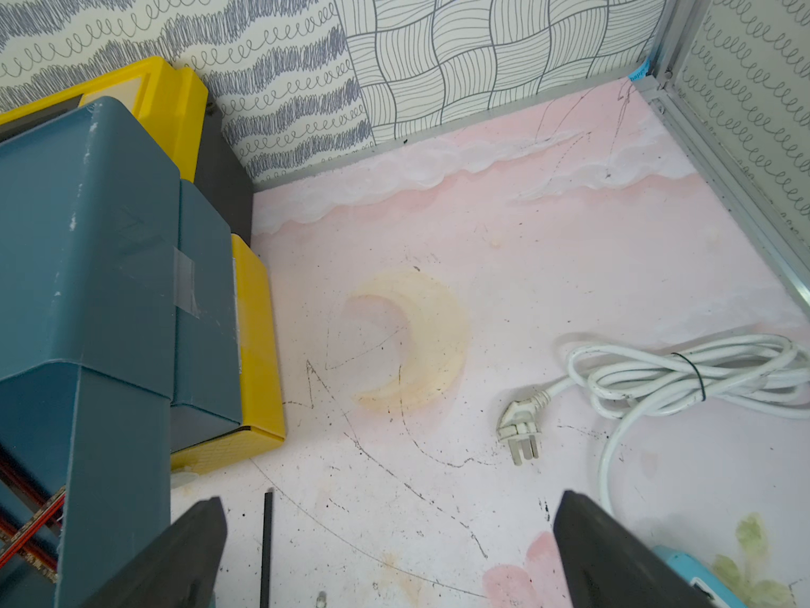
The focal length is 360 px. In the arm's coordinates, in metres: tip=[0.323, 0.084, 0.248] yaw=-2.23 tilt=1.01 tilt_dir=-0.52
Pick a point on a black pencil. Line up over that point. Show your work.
Black pencil: at (266, 552)
Where the gripper would land: (452, 532)
Error right in the image ≈ -0.164 m
Error up in the image ≈ -0.014 m
Image right, in the arm's axes = (cos(yaw), sin(yaw)) = (cos(-2.23), sin(-2.23)) = (-0.612, -0.790)
Image up, in the arm's axes = (-sin(yaw), cos(yaw)) = (0.790, -0.612)
Move = error right × image right + error up × image up = -0.164 × (-0.612, -0.790) + (-0.014) × (0.790, -0.612) = (0.089, 0.138) m
Target = tip + move = (0.323, 0.084) + (0.089, 0.138) = (0.412, 0.222) m
Distance to move = √(0.089² + 0.138²) = 0.164 m
Already lined up (within 0.02 m)? 0.164 ≥ 0.02, so no
